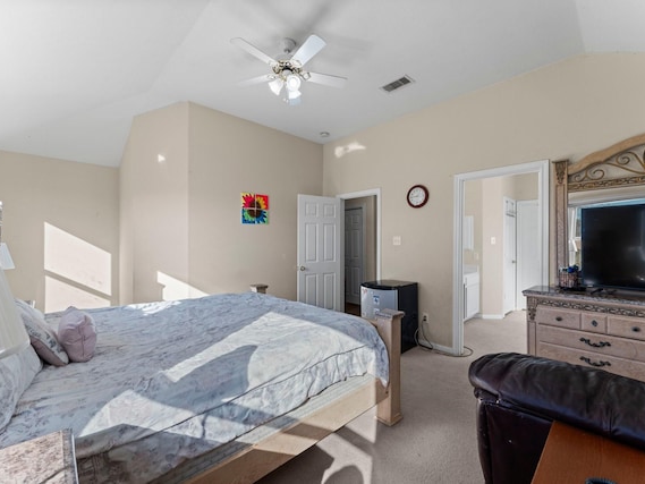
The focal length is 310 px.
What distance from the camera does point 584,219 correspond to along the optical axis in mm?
2520

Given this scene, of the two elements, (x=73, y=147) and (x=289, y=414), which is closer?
(x=289, y=414)

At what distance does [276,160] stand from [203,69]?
5.29 feet

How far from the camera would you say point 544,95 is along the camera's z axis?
9.55 feet

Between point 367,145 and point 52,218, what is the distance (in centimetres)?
471

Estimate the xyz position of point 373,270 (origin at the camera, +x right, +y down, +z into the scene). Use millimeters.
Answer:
(988, 544, 5958)

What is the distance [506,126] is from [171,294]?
4148mm

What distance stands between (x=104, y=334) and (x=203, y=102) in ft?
9.37

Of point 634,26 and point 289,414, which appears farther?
point 634,26

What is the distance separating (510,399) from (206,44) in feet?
10.3

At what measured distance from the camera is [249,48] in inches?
87.0

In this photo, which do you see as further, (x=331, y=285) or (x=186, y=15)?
(x=331, y=285)

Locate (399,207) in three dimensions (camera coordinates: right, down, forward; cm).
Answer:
(102, -45, 409)

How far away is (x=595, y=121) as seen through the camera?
2628 mm

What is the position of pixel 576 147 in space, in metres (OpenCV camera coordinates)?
(2.28, -0.84, 2.73)

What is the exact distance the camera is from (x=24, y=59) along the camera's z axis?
231 centimetres

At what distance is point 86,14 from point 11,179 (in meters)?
3.55

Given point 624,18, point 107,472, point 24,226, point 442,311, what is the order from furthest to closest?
1. point 24,226
2. point 442,311
3. point 624,18
4. point 107,472

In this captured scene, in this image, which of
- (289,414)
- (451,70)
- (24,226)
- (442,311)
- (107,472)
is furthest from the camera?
(24,226)

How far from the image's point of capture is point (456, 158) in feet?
11.6

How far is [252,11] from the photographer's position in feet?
7.44

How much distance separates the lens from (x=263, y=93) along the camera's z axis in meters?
3.50

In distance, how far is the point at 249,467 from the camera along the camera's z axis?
4.63 ft
